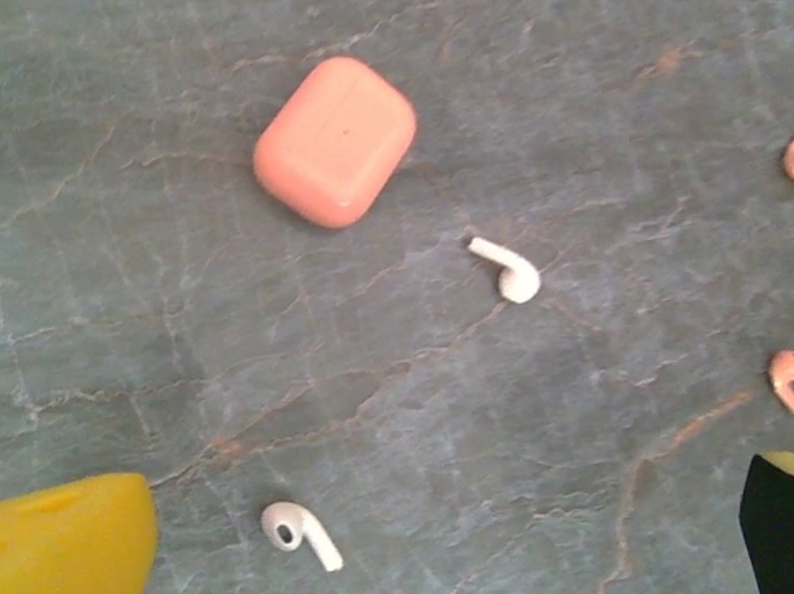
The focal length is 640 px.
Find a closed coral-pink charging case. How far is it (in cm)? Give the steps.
Location: (334, 141)
Opposite edges: (288, 206), (385, 81)
Span in the image = √((385 − 288)² + (206 − 81)²) = 158 px
Actual span ≈ 5.9 cm
Depth = focal length × actual span ÷ span in the image = 640 × 5.9 ÷ 158 = 23.9 cm
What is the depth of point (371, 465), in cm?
22.9
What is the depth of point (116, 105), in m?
0.216
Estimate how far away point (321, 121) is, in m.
0.222
